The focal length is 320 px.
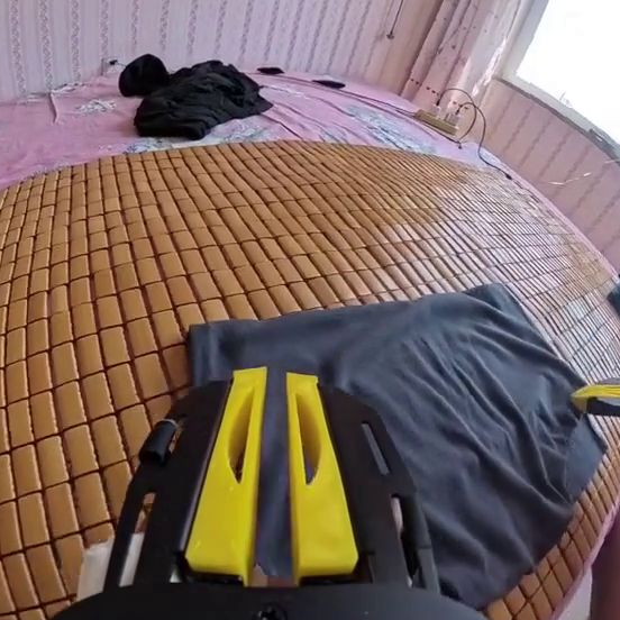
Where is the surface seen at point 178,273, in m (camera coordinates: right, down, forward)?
(-0.131, -0.040, 0.301)

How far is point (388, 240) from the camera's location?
1.473ft

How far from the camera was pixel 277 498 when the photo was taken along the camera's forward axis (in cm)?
18.5

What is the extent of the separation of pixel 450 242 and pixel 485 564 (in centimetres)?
45.9

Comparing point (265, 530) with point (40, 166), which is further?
point (40, 166)

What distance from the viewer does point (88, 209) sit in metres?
0.348

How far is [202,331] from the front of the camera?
258 millimetres

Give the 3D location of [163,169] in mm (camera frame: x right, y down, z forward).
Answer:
(-228, -236, 457)

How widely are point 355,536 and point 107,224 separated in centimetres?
41.0

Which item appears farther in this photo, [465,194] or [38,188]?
[465,194]

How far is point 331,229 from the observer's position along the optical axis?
1.400ft

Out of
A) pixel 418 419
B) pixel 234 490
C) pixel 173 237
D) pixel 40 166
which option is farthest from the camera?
pixel 40 166

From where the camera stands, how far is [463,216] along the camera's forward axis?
0.598m

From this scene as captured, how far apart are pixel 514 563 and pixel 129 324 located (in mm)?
403

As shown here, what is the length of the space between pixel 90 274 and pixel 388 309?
31.8 centimetres

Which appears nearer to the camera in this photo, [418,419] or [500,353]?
[418,419]

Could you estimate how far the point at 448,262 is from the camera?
46.1 cm

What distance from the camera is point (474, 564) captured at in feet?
0.585

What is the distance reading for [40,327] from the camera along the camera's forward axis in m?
0.224

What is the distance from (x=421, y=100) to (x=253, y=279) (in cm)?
204.2

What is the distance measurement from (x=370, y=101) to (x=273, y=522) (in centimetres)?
144.9

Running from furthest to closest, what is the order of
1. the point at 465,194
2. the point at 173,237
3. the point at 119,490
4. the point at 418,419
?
the point at 465,194, the point at 173,237, the point at 418,419, the point at 119,490

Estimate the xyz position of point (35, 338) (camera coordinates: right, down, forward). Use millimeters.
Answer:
(-244, 14, 216)
